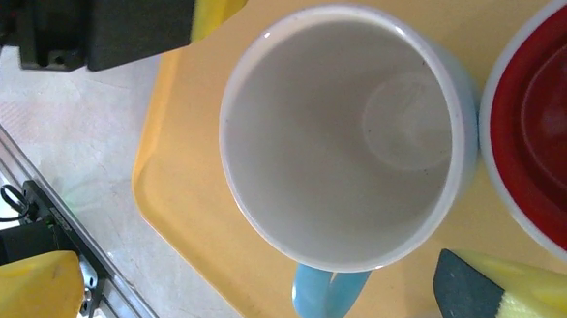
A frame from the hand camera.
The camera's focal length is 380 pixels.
- Which horizontal direction in the frame should the gripper slide to get away from the light blue cup at (348, 123)?
- left
- In the camera image, which side of the gripper is the red cup at (522, 115) on: left or right?
- right
- If the gripper were moved 5.1 centimeters forward, would its fingertips stop short of the light blue cup at (348, 123)? Reply YES or NO.
- YES
